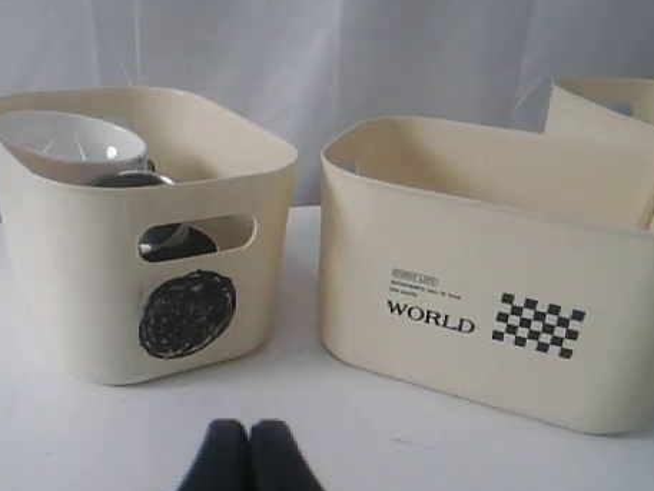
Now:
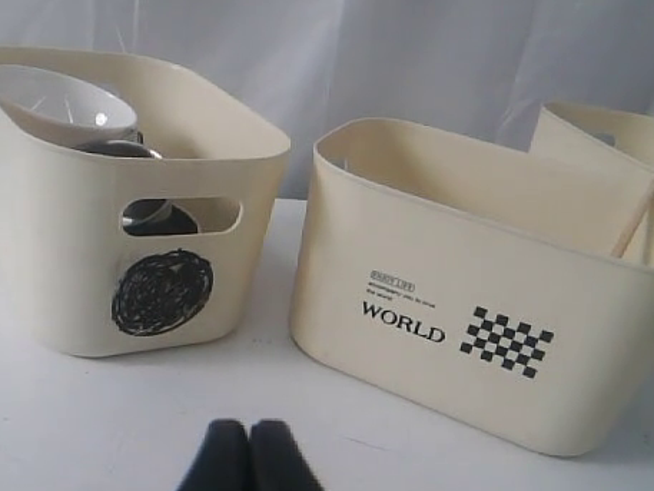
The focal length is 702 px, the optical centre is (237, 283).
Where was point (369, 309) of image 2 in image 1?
[395, 308]
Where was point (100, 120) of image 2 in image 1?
[111, 154]
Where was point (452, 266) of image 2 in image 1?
[473, 256]
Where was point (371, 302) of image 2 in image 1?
[396, 301]
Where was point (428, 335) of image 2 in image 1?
[458, 327]
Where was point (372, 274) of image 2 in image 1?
[394, 272]
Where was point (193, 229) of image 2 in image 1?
[212, 248]
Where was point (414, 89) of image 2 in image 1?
[420, 83]
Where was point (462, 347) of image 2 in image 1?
[494, 335]
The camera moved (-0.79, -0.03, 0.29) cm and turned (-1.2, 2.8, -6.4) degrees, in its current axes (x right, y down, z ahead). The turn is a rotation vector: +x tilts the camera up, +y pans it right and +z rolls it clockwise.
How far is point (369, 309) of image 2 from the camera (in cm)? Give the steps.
In image 1: (395, 308)
Lens distortion: small
With the camera's turn undone = (395, 308) rotated by (1.2, -2.8, 6.4) degrees = (356, 309)
Shift in x = 356 − 369 = -13 px
Pixels from centre = 356 − 237 = 119 px
Depth = (focal length × move right − pixels from centre × move ahead) ÷ shift = (702 × (-0.79) − 119 × 0.29) ÷ (-13) = (-554.58 − 34.51) ÷ (-13) = -589.09 ÷ (-13) = 45.3 cm
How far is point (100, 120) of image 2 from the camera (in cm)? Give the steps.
In image 1: (111, 154)
Lens distortion: small
With the camera's turn undone = (111, 154) rotated by (1.2, -2.8, 6.4) degrees = (91, 122)
Shift in x = 91 − 100 = -9 px, too small to triangulate
Estimated depth ≈ 53.6 cm
